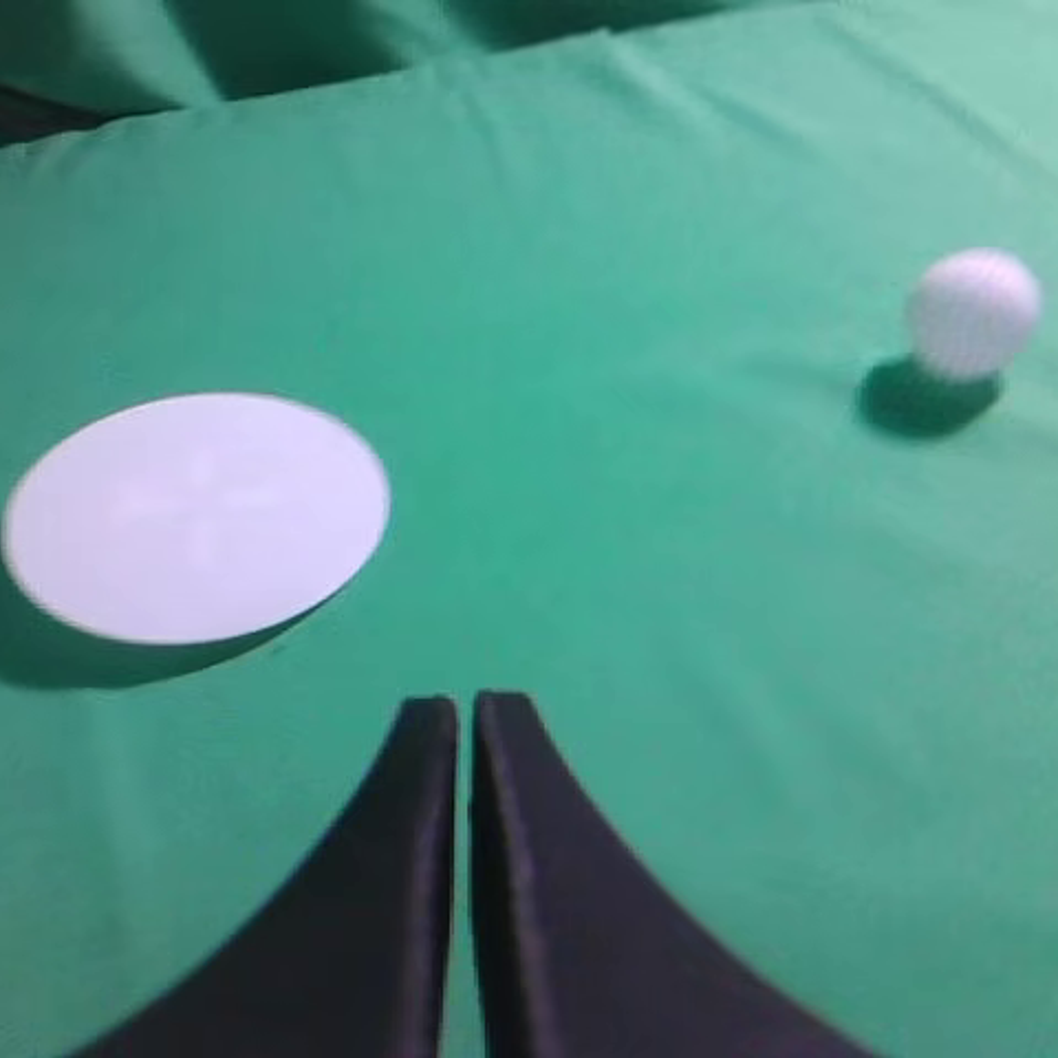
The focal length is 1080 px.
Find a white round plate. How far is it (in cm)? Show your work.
Position in the image: (192, 519)
Edges: (3, 520), (386, 520)
Size in pixels = 386 − 3 = 383 px
True size ≈ 12.1 cm
Depth = focal length × true size / size in pixels = 1080 × 12.1 / 383 = 34.1 cm
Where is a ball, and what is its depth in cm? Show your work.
Position in the image: (975, 307)
Edges: (975, 250), (975, 380)
Size in pixels = 380 − 250 = 130 px
True size ≈ 4.2 cm
Depth = focal length × true size / size in pixels = 1080 × 4.2 / 130 = 34.9 cm
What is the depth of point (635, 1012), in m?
0.064
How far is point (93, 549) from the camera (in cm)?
33.5
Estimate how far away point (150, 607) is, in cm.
31.6
